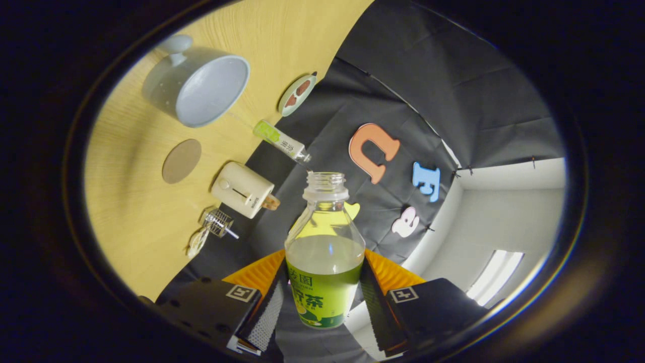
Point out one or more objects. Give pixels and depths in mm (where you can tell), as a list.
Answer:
- wooden table [131, 217]
- grey-white cup [199, 85]
- cream toaster-like box [243, 190]: 426 mm
- round patterned disc [297, 94]: 530 mm
- round brown coaster [181, 160]
- green-and-white tube [279, 141]: 468 mm

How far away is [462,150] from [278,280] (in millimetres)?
1392

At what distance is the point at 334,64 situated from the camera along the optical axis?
0.67 metres

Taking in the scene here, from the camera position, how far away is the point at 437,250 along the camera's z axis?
1.22 meters

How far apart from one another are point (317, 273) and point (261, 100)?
20.02 inches

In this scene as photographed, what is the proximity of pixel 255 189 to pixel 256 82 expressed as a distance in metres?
0.34

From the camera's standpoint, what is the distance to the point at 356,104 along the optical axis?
759mm

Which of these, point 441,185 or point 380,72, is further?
point 441,185

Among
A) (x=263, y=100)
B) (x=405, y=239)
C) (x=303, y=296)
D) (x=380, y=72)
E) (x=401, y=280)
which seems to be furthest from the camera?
(x=405, y=239)

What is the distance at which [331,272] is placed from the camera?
9.5cm

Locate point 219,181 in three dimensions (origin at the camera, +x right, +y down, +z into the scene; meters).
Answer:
(-0.319, -0.011, 0.407)

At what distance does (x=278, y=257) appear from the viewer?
0.388ft

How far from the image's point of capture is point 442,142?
3.397 feet

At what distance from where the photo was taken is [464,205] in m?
1.22

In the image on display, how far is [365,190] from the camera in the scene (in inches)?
34.33

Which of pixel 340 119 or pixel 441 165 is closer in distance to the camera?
pixel 340 119

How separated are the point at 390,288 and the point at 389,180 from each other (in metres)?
0.91

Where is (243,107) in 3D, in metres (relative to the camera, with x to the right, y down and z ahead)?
(-0.225, -0.239, 0.343)
